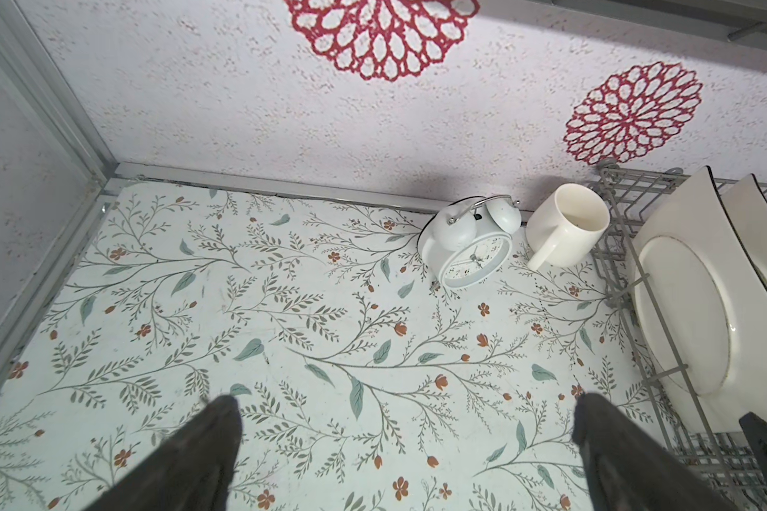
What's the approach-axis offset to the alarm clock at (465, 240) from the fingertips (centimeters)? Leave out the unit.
25.4
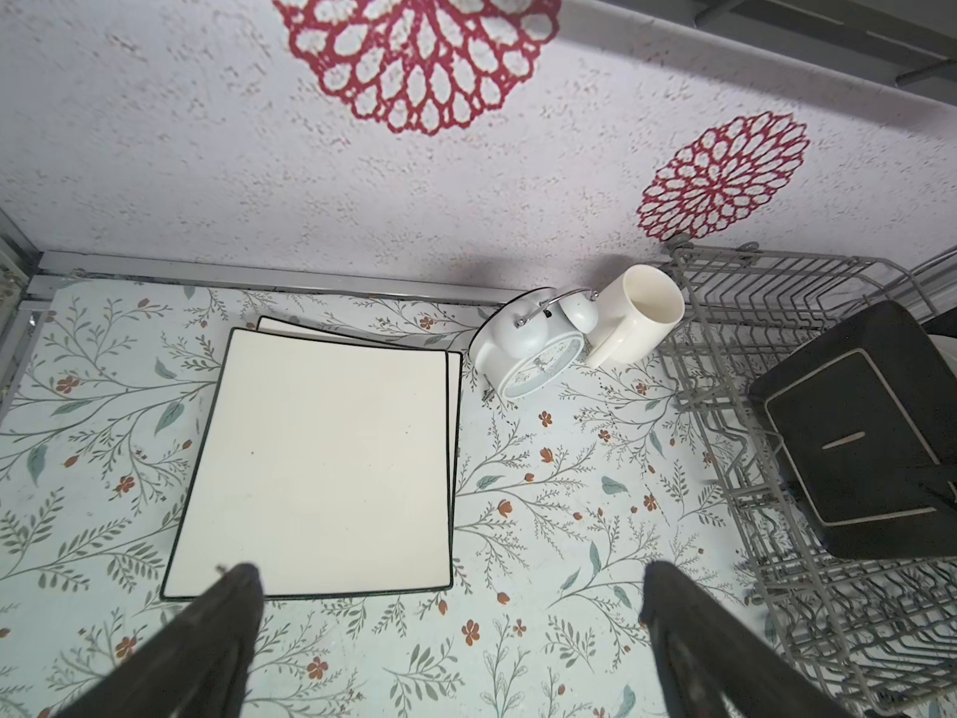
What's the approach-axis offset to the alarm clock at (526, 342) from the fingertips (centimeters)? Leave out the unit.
24.9
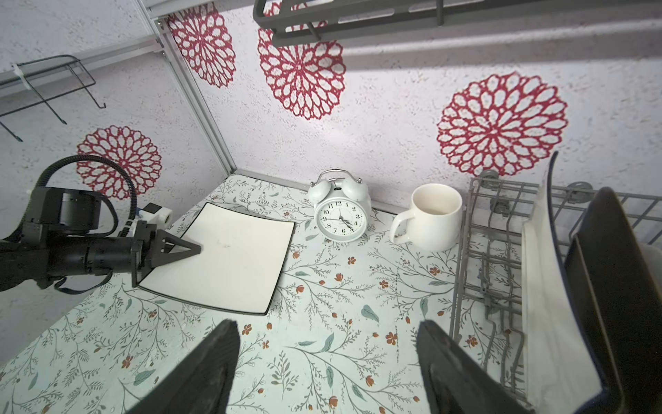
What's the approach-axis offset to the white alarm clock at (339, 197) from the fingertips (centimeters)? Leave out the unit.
30.9
